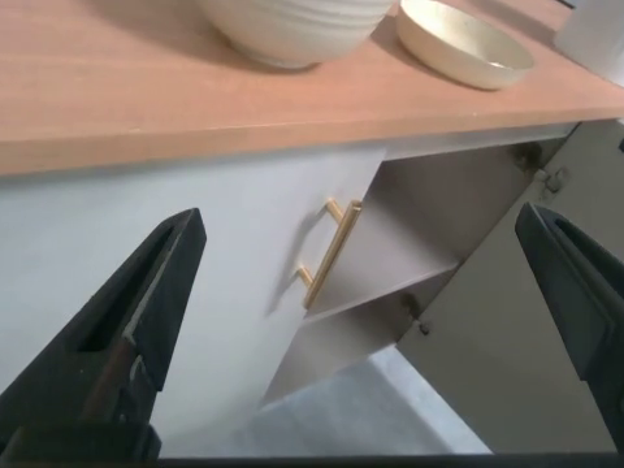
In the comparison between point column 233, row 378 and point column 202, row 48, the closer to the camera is point column 202, row 48.
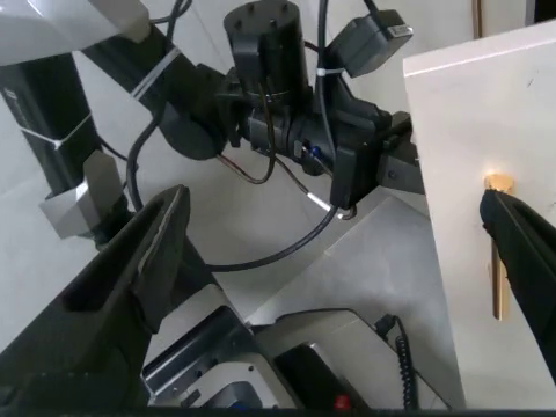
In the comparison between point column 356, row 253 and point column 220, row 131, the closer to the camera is point column 220, row 131.
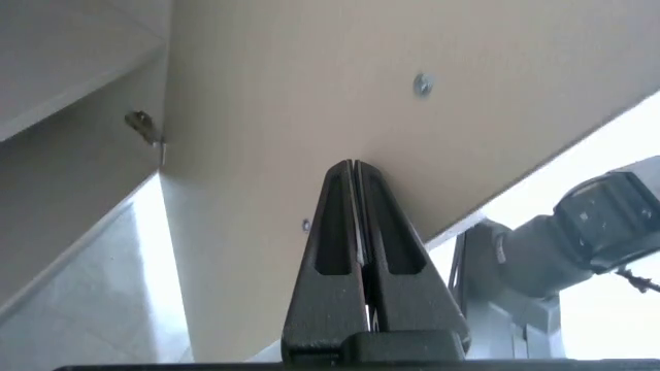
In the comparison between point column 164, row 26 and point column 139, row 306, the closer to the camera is point column 164, row 26.
